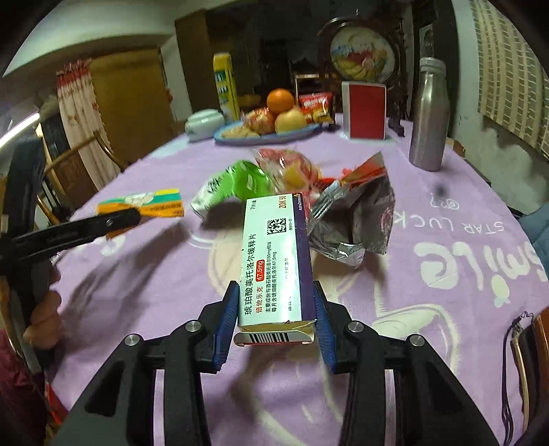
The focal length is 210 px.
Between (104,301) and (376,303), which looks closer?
(376,303)

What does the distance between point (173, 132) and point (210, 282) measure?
8.751 feet

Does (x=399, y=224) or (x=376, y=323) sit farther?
(x=399, y=224)

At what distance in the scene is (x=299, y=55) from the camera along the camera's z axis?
3585mm

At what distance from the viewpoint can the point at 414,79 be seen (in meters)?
1.28

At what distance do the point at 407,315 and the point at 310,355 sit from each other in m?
0.08

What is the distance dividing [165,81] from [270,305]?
2949 millimetres

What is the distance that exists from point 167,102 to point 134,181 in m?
2.40

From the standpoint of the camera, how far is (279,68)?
12.954 ft

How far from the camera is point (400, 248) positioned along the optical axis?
186 mm

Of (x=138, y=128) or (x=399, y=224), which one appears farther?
(x=138, y=128)

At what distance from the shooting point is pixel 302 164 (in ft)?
0.72

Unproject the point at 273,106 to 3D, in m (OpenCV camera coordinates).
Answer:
(-0.007, -0.323, 0.467)

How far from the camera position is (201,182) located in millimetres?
348

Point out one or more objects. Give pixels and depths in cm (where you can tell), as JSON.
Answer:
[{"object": "silver foil bag", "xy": [357, 219], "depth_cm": 15.8}, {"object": "steel bottle", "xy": [428, 113], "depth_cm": 25.1}, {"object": "dark strap", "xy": [506, 366]}]

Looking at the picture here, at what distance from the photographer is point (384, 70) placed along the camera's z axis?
0.40 m

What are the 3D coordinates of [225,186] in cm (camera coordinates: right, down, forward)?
(-5.4, -5.0, 21.7)

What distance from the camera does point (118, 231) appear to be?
16.5cm
